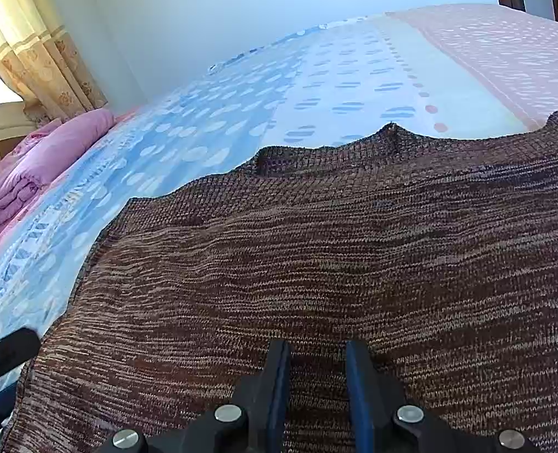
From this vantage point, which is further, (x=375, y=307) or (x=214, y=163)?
(x=214, y=163)

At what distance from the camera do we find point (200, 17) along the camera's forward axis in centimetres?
186.5

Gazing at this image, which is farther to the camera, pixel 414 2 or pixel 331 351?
pixel 414 2

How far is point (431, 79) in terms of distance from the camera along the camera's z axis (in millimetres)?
311

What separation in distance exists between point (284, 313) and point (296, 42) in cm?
98.0

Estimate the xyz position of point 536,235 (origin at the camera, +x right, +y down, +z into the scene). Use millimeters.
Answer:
(111, 1, 116)

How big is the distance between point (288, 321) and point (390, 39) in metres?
0.596

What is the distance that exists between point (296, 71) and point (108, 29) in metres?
2.223

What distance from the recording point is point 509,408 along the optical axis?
0.076 m

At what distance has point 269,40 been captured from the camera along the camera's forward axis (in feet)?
6.298

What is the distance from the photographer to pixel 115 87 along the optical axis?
194.5 centimetres

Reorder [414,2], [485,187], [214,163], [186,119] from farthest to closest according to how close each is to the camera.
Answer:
[414,2], [186,119], [214,163], [485,187]

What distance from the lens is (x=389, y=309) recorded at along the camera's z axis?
0.125m

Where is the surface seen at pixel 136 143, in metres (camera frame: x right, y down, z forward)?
(-0.289, -0.170, 0.626)

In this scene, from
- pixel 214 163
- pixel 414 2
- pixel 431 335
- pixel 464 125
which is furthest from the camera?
pixel 414 2

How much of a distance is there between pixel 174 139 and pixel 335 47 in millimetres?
379

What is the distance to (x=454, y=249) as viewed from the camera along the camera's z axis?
0.434ft

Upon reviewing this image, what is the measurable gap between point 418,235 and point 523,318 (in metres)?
0.064

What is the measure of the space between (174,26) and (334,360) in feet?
7.865

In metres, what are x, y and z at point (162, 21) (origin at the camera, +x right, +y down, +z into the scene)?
(-0.817, -1.399, 1.897)

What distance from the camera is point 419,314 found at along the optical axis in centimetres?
11.7

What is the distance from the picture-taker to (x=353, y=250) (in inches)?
6.13
